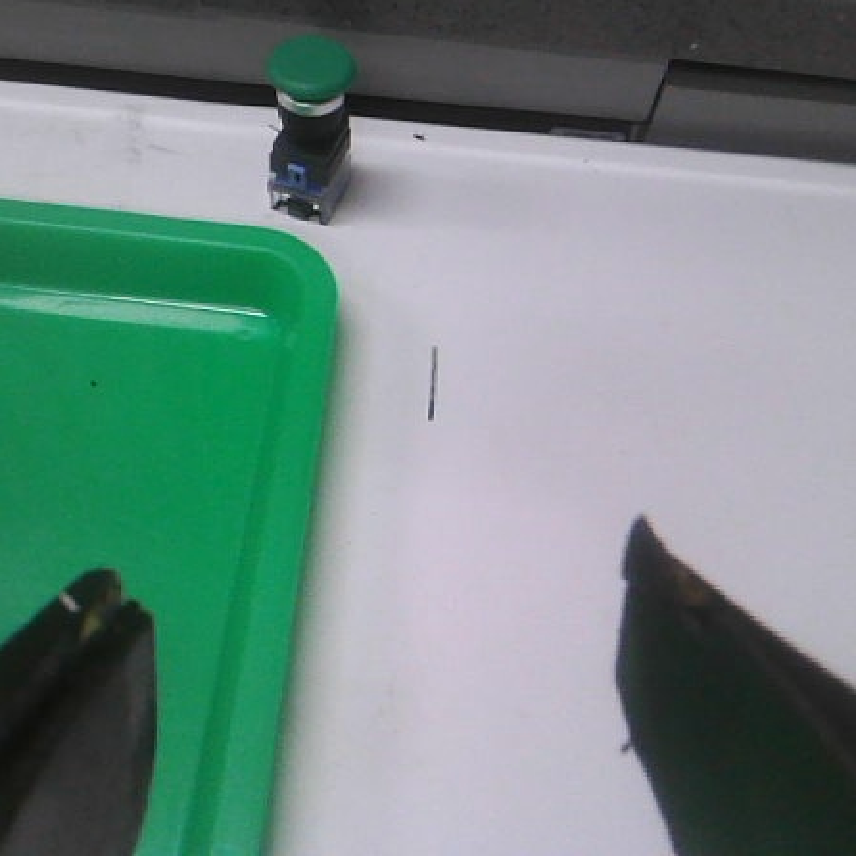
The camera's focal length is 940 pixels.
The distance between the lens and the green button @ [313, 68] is 16 inches.
